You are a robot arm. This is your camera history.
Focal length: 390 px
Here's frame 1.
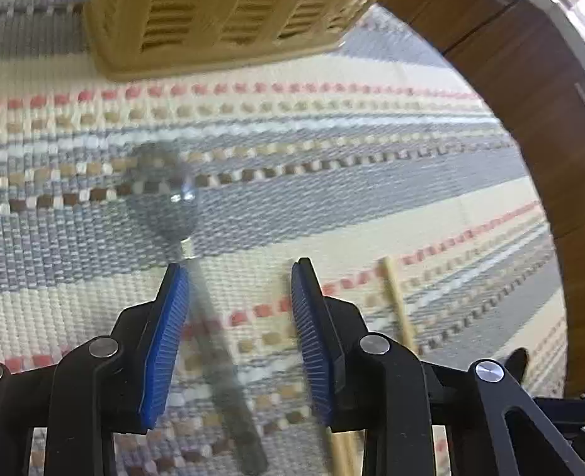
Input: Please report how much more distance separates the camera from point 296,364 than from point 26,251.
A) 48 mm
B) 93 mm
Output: A)
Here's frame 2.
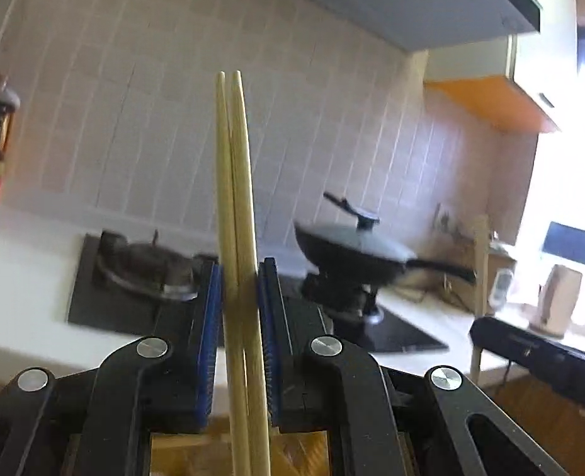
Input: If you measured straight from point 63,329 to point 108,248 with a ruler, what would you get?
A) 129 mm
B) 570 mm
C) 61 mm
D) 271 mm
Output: D)
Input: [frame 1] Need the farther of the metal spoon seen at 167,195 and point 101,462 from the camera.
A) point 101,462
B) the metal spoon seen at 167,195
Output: B)
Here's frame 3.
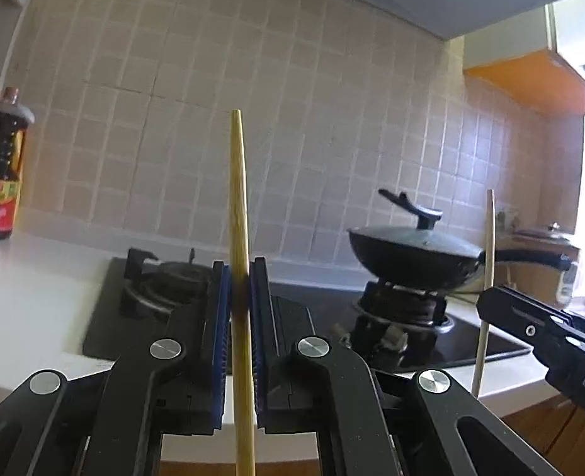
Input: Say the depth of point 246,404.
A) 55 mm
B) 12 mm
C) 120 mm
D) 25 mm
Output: C)
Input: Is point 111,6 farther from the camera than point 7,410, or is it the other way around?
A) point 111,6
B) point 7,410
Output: A)
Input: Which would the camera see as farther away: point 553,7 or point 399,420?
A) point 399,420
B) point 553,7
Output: B)
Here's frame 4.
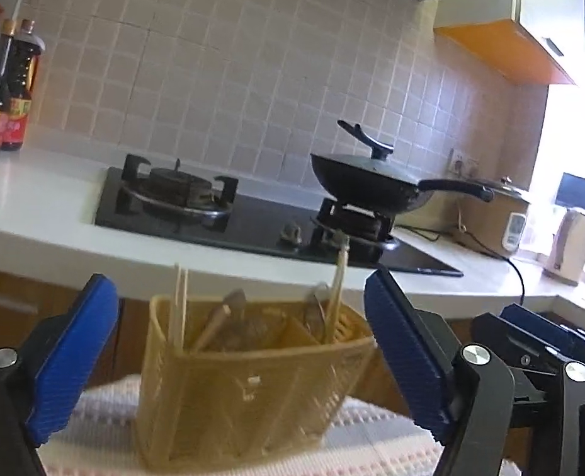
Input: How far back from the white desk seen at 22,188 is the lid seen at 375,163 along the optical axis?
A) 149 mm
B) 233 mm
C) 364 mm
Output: C)
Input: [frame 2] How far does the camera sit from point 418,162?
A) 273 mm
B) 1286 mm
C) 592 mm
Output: B)
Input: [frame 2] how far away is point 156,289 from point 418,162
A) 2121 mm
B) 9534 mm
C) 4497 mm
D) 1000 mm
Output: D)
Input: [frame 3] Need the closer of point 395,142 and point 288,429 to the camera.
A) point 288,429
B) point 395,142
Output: A)
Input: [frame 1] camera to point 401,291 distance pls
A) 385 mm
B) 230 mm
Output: B)
